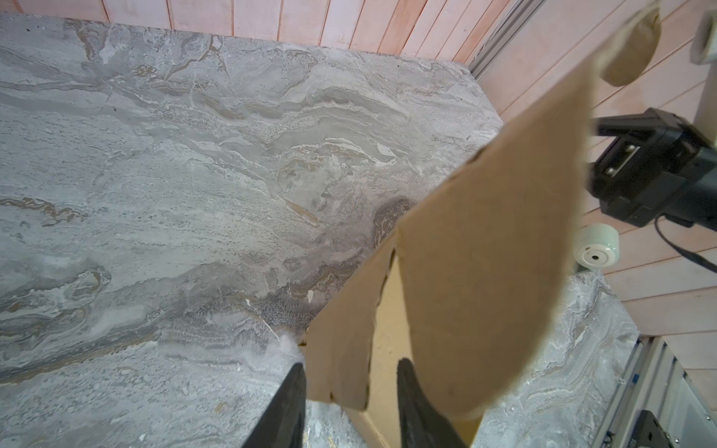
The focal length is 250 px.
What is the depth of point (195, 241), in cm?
24.6
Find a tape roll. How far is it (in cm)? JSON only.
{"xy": [596, 248], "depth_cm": 42.3}
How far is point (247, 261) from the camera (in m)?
0.26
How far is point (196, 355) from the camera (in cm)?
21.4
